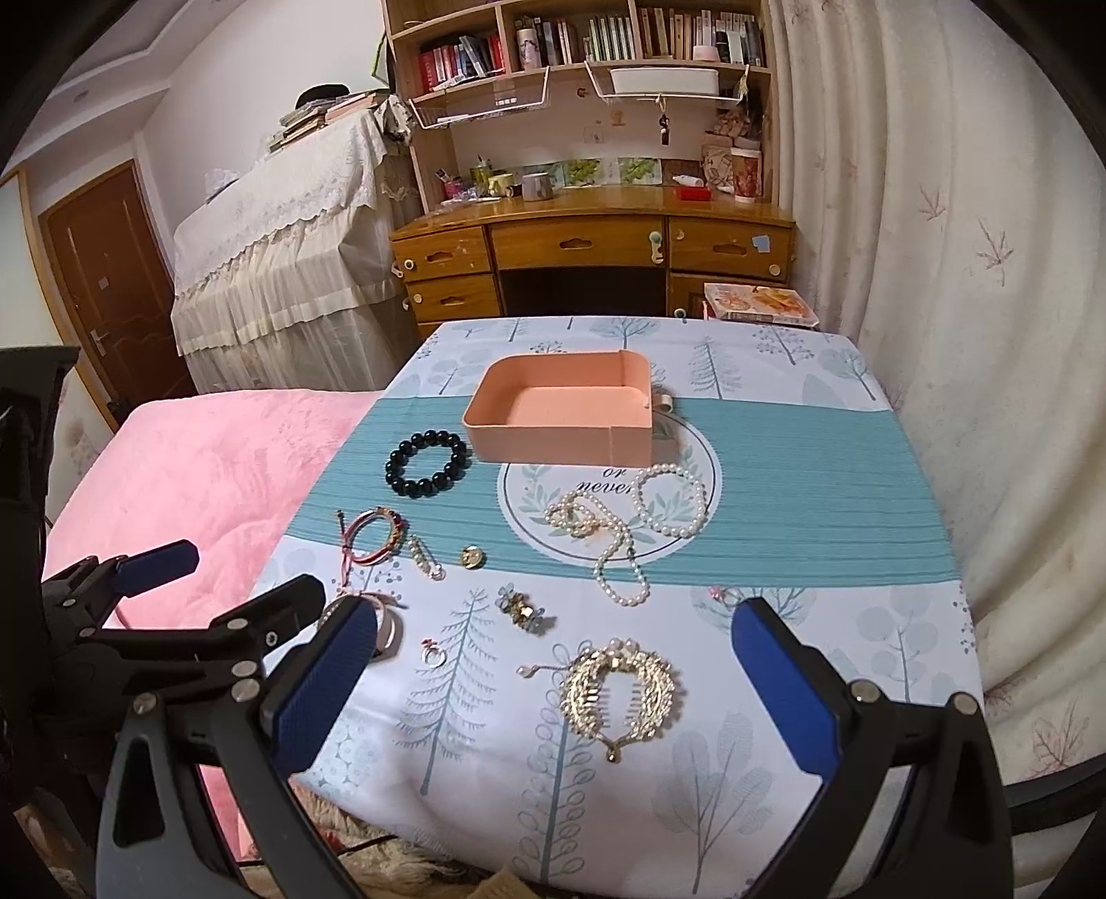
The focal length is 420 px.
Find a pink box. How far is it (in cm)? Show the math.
Location: (547, 407)
Opposite edges: (467, 408), (651, 408)
Span in pixels = 651 - 467 = 184 px
Real span ≈ 19.1 cm
Depth = focal length · real span / span in pixels = 420 · 19.1 / 184 = 43.6 cm
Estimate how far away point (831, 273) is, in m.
0.739
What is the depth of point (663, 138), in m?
0.907
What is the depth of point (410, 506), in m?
0.389
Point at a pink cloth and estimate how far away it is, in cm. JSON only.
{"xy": [216, 469], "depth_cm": 70.5}
